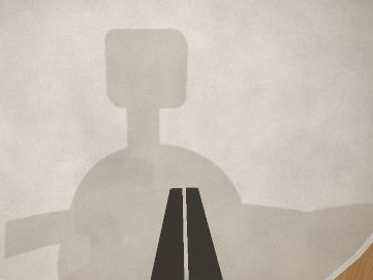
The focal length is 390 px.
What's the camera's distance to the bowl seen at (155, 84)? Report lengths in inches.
7.1 in

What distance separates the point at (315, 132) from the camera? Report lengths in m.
0.179 m

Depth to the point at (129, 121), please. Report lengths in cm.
18.8 cm

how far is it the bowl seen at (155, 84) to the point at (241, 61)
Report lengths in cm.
4.1 cm

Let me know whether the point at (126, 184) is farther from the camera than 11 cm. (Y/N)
Y

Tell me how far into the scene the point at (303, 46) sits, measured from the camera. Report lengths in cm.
16.3 cm

